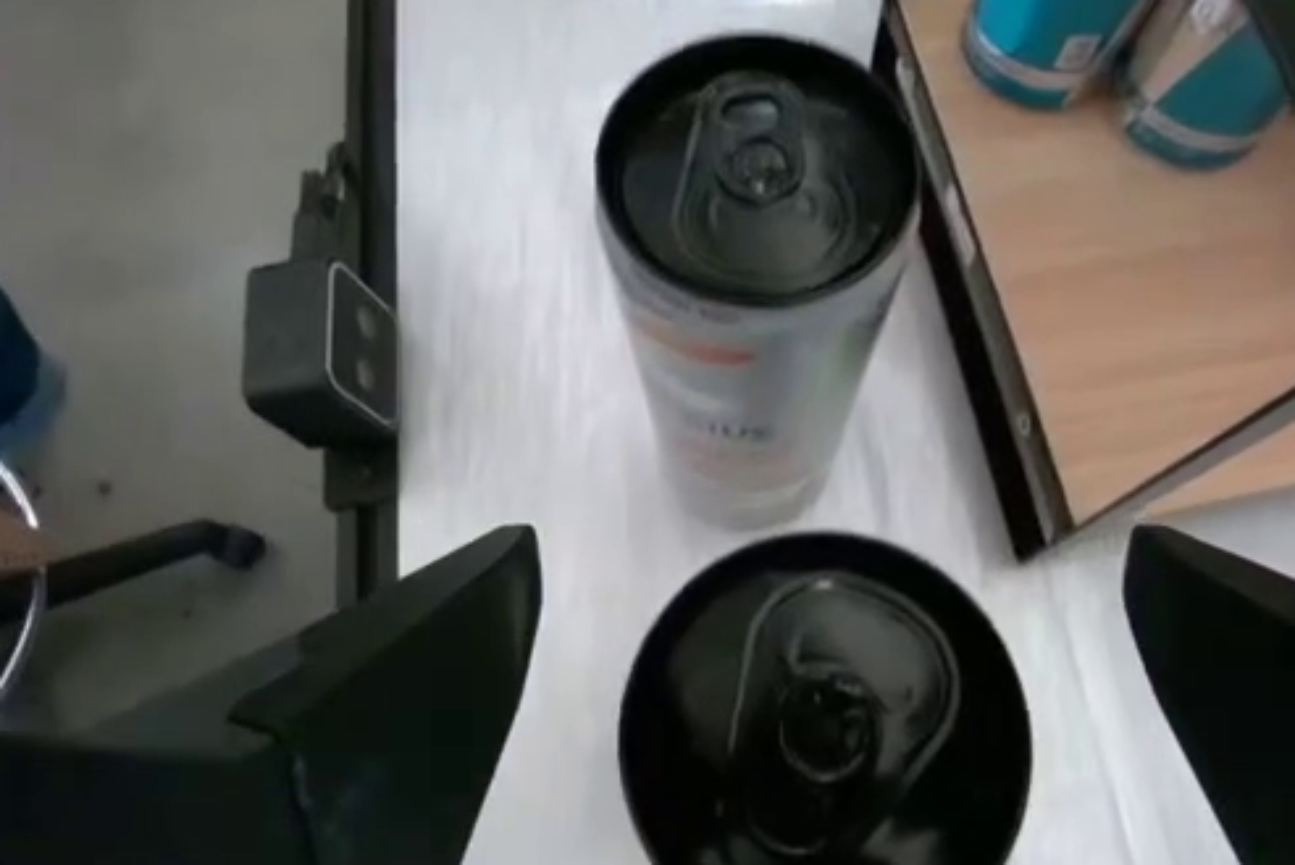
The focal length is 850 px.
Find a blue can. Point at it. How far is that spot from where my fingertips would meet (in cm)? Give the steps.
Where the fingertips would meet: at (849, 571), depth ≈ 10.9 cm
Blue can: at (1062, 3), depth ≈ 24.2 cm
Ahead = object depth − fingertip depth = 24.2 − 10.9 = 13.3 cm
Right of the fingertips ≈ 7.4 cm
Down from the fingertips ≈ -13.9 cm
Straight-line distance = √(ahead² + right² + down²) = √(13.3² + 7.4² + (-13.9)²) = 20.6 cm
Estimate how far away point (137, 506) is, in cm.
109.5
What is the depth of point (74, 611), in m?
1.05
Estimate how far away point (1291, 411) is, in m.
0.14
